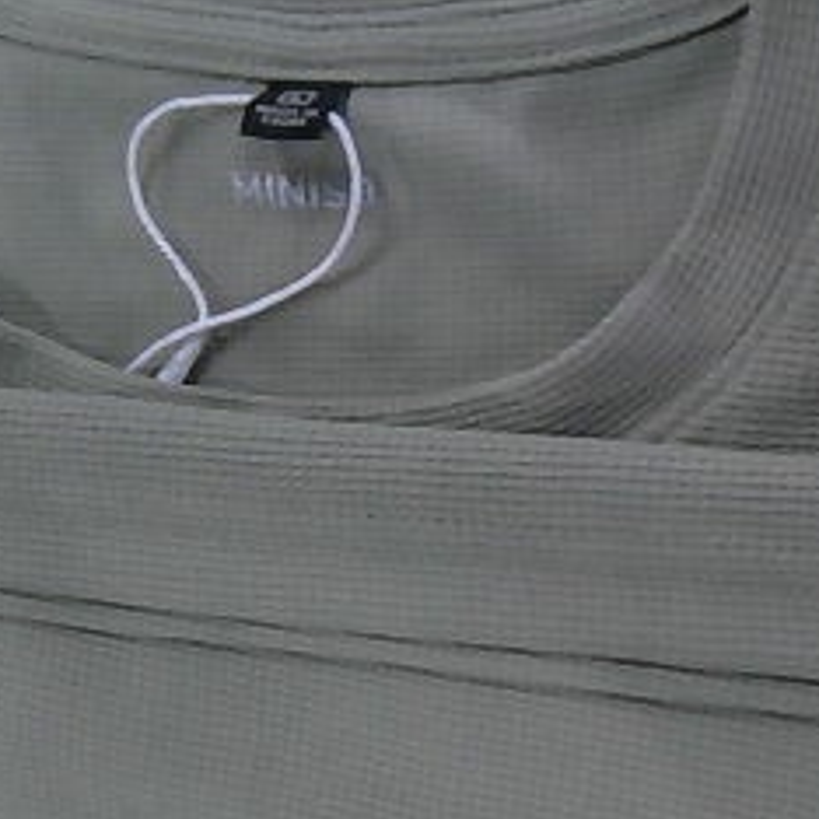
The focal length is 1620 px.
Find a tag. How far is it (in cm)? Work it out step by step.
Position in the image: (292, 110)
Edge pixels: (246, 110), (337, 110)
Size in pixels = 337 - 246 = 91 px
True size ≈ 1.6 cm
Distance from the camera = focal length * true size / size in pixels = 1620 * 1.6 / 91 = 28.5 cm
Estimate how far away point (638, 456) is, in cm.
25.8
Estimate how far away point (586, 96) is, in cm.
25.9
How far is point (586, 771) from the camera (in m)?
0.274
